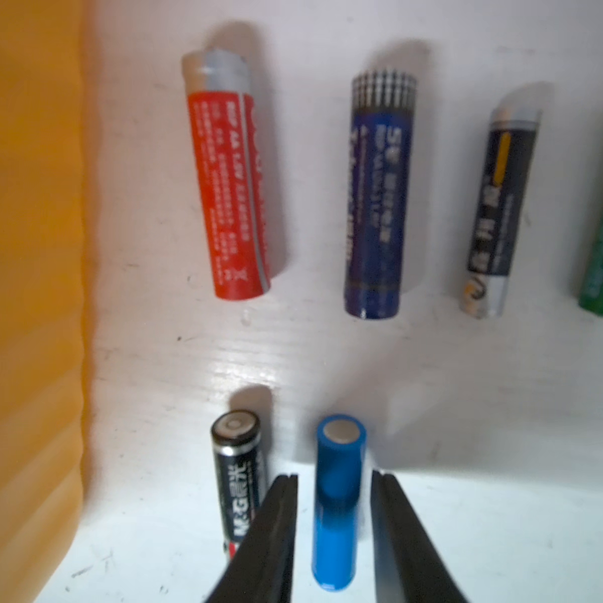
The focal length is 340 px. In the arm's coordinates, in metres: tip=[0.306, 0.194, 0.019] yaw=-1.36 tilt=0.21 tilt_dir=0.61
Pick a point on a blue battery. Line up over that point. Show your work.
Blue battery: at (335, 502)
Going straight down, the gripper lands at: (330, 492)
Error right in the picture ~ 0.002 m
Error up in the picture ~ 0.002 m
Picture right, in the arm's axes = (cos(yaw), sin(yaw)) = (cos(-1.36), sin(-1.36)) = (0.209, -0.978)
Picture up, in the arm's axes = (-sin(yaw), cos(yaw)) = (0.978, 0.209)
Move = error right * picture right + error up * picture up = 0.002 * (0.209, -0.978) + 0.002 * (0.978, 0.209) = (0.002, -0.002) m
New position = tip + move = (0.306, 0.194) + (0.002, -0.002) = (0.308, 0.192) m
Distance to move = sqrt(0.002**2 + (-0.002)**2) = 0.003 m
Lined up before the move (within 0.02 m)? 0.003 < 0.02, so yes
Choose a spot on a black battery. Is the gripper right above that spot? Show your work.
Black battery: at (239, 469)
Going straight down, the gripper lands at: (330, 492)
Error right in the picture ~ -0.024 m
Error up in the picture ~ 0.009 m
Picture right, in the arm's axes = (cos(yaw), sin(yaw)) = (cos(-1.36), sin(-1.36)) = (0.209, -0.978)
Picture up, in the arm's axes = (-sin(yaw), cos(yaw)) = (0.978, 0.209)
Move = error right * picture right + error up * picture up = -0.024 * (0.209, -0.978) + 0.009 * (0.978, 0.209) = (0.004, 0.025) m
New position = tip + move = (0.306, 0.194) + (0.004, 0.025) = (0.310, 0.219) m
Distance to move = sqrt(0.004**2 + 0.025**2) = 0.025 m
Lined up (within 0.02 m)? 0.025 >= 0.02, so no
